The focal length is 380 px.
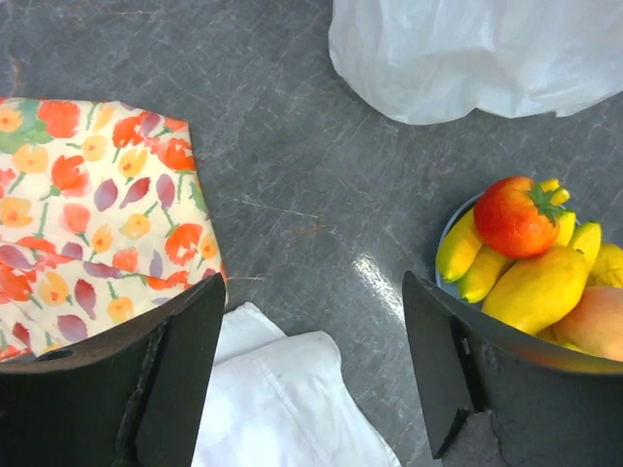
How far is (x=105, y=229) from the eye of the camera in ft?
1.214

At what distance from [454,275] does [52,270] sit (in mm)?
377

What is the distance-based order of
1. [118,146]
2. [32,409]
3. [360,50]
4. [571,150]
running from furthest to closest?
[571,150], [118,146], [360,50], [32,409]

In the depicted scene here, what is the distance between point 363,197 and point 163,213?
0.214 m

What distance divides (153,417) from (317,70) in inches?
17.14

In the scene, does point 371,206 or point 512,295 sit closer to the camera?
point 512,295

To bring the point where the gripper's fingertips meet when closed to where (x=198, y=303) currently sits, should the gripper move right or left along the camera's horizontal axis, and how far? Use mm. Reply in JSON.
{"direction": "left", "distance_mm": 35}

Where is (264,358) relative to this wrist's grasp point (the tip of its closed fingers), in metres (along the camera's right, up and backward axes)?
(-0.050, -0.102, -0.223)

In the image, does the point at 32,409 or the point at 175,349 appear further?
the point at 175,349

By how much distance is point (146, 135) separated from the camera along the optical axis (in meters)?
0.382

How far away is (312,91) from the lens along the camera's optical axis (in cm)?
44.5

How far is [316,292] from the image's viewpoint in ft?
1.354

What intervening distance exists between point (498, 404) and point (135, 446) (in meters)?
0.073

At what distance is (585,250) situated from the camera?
0.383 meters

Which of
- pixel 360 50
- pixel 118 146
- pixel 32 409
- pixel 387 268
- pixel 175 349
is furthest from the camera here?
pixel 387 268

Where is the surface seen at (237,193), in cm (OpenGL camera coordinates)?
(-8.7, 4.5, -41.6)

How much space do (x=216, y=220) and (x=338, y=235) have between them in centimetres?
13.3

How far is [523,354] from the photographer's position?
7.4cm

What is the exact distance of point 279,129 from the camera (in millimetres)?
433

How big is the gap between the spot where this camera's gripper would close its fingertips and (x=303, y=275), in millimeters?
265

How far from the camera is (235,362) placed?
371 mm

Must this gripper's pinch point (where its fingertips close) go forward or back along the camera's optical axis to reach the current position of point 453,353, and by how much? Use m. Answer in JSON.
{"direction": "back", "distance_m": 0.053}

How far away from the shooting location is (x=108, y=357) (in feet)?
0.234

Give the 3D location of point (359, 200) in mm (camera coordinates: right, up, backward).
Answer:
(48, 38, -434)

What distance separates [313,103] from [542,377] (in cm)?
42.4

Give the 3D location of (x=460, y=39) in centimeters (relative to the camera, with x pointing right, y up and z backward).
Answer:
(10.9, 14.9, -28.8)

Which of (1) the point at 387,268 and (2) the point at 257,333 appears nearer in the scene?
(2) the point at 257,333
